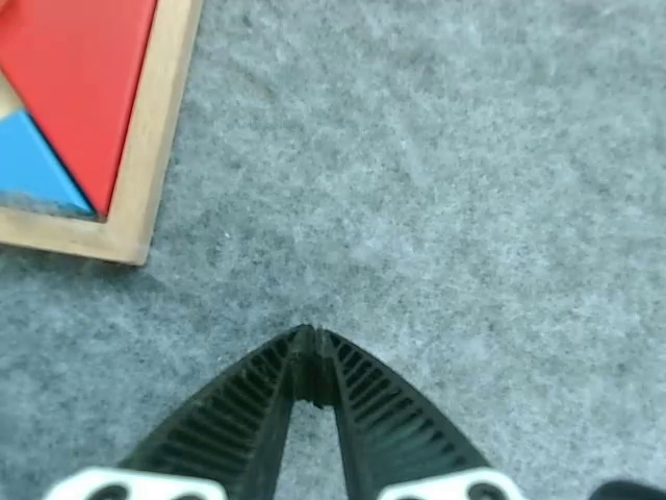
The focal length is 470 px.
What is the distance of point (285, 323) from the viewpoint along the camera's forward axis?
5.23 inches

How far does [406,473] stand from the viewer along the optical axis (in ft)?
0.26

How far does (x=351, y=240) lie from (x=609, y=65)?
4.09 inches

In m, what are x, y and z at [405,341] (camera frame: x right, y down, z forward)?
(0.017, 0.026, 0.136)

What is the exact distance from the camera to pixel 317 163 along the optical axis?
140mm

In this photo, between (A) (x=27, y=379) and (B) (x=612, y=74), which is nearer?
(A) (x=27, y=379)

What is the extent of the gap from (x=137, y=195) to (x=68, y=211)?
1.8cm

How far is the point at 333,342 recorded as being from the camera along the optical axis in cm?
11.8

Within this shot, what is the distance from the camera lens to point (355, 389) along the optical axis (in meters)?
0.10

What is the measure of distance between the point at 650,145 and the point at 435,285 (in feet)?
0.28

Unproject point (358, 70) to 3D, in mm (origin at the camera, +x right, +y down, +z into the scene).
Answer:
(4, -56, 145)

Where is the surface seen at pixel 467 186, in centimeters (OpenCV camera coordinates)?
(3.7, -1.9, 14.3)

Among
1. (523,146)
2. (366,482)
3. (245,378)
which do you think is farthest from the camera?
(523,146)

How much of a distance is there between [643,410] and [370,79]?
0.422ft

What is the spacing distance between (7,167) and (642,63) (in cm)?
19.4

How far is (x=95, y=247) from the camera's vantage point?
0.12 m

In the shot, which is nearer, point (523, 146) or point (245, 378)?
point (245, 378)

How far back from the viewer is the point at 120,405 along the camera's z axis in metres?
0.13

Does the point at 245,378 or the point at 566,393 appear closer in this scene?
the point at 245,378

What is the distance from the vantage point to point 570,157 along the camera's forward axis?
14.8cm

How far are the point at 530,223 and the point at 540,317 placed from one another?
0.093 feet

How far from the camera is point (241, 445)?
0.09 metres

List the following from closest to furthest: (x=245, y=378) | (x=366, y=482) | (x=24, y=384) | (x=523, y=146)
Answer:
(x=366, y=482) < (x=245, y=378) < (x=24, y=384) < (x=523, y=146)
